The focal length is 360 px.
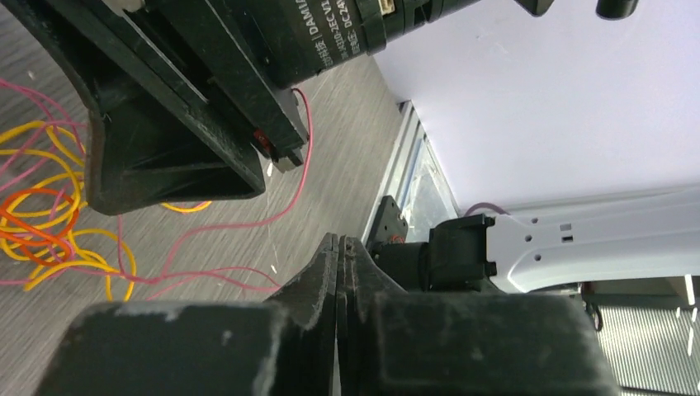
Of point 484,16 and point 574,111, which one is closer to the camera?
point 484,16

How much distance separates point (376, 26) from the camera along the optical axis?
0.353 feet

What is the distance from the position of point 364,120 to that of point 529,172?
36.1cm

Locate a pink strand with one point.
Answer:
(206, 276)

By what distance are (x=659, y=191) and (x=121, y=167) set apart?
76.6cm

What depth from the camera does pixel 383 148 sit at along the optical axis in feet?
1.651

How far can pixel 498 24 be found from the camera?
0.485 m

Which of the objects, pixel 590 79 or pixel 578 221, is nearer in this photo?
pixel 578 221

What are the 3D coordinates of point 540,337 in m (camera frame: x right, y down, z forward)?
(0.017, 0.013, 0.032)

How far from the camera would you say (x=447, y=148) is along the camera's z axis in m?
0.661

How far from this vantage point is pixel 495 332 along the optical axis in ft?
0.105

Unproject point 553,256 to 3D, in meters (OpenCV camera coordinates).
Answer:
(0.166, 0.048, 0.289)

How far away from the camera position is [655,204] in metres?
0.258

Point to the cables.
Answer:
[50, 214]

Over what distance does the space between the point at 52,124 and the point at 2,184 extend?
0.037 metres

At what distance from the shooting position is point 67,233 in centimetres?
17.8

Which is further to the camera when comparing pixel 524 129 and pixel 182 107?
pixel 524 129

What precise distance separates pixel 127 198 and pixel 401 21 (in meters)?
0.129

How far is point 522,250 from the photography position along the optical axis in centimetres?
30.5
